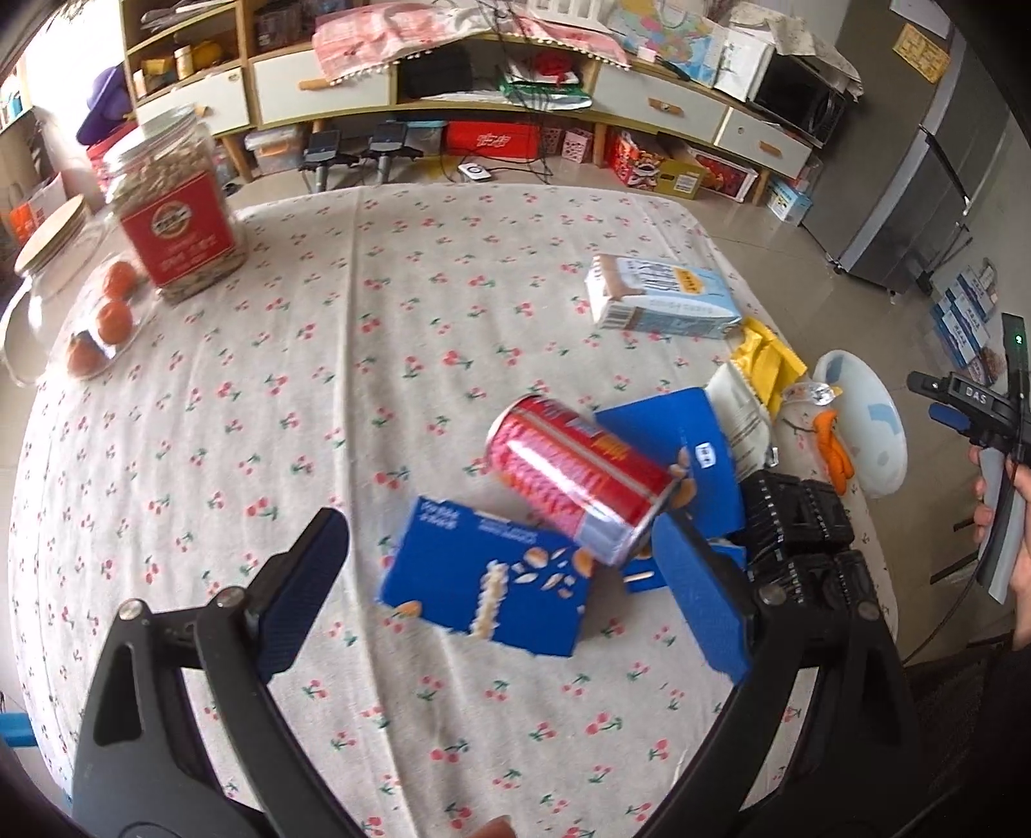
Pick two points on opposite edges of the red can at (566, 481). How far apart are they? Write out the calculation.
Actual span ≈ 4.7 cm
Endpoints: (543, 515), (603, 429)
Span in the image = √((603 − 543)² + (515 − 429)²) = 105 px
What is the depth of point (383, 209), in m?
0.322
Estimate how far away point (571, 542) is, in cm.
18.0
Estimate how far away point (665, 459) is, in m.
0.198
